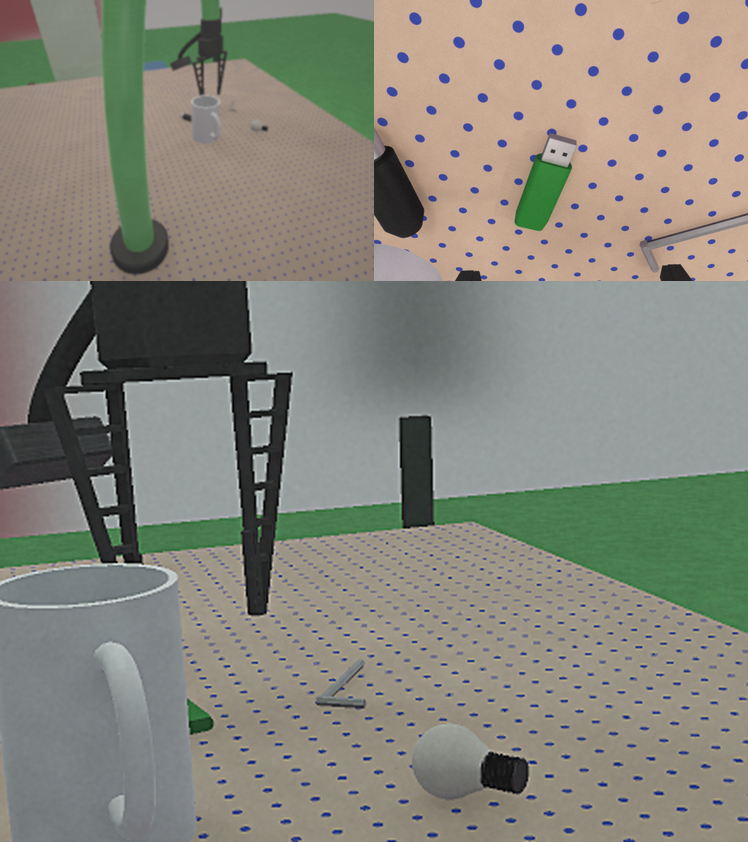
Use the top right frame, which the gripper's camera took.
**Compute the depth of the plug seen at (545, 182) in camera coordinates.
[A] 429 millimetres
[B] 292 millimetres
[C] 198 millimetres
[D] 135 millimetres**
[D]

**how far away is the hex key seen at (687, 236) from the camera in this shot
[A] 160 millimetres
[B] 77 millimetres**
[A]

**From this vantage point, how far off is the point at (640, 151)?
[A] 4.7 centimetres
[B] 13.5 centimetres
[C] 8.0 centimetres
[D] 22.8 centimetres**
[B]

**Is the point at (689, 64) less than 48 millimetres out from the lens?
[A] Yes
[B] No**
[B]

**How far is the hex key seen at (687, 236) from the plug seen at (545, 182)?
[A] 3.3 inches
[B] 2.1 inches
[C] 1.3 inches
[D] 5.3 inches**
[A]

